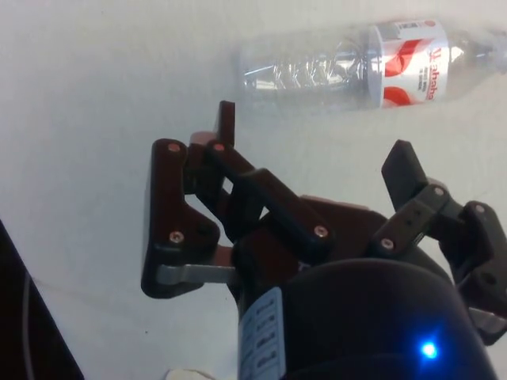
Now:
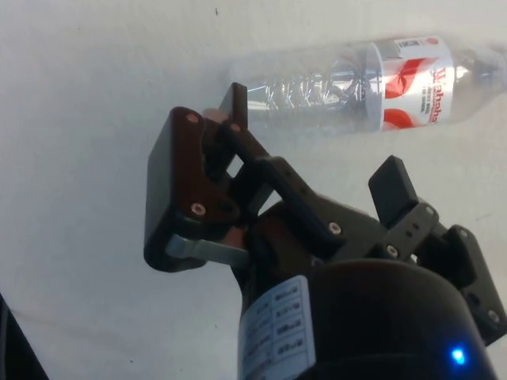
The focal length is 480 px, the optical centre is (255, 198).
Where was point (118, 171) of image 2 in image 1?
[135, 147]
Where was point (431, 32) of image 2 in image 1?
[430, 15]
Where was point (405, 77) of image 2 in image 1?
[403, 56]
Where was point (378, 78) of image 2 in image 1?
[378, 58]
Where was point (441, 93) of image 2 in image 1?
[437, 72]
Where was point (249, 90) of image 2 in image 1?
[259, 70]
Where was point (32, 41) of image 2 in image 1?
[56, 24]
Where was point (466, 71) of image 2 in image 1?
[460, 51]
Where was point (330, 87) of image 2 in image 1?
[334, 66]
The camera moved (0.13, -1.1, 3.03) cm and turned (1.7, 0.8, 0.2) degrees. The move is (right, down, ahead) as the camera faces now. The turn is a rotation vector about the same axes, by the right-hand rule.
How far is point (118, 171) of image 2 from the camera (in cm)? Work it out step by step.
In image 1: (135, 147)
Lens distortion: small
With the camera's turn undone = (135, 147) rotated by (-1.7, -0.8, -0.2) degrees = (128, 162)
Shift in x = 128 - 118 = 10 px
Pixels from centre = 128 - 255 = -127 px
Depth = (focal length * move right - pixels from centre * move ahead) / shift = (480 * 0.13 - (-127) * 3.03) / 10 = (62.4 - (-384.81)) / 10 = 447.21 / 10 = 44.7 cm
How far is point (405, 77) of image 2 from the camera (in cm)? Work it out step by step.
In image 1: (403, 56)
Lens distortion: small
With the camera's turn undone = (403, 56) rotated by (-1.7, -0.8, -0.2) degrees = (394, 71)
Shift in x = 394 - 405 = -11 px
Pixels from centre = 394 - 255 = 139 px
Depth = (focal length * move right - pixels from centre * move ahead) / shift = (480 * 0.13 - 139 * 3.03) / (-11) = (62.4 - 421.17) / (-11) = -358.77 / (-11) = 32.6 cm
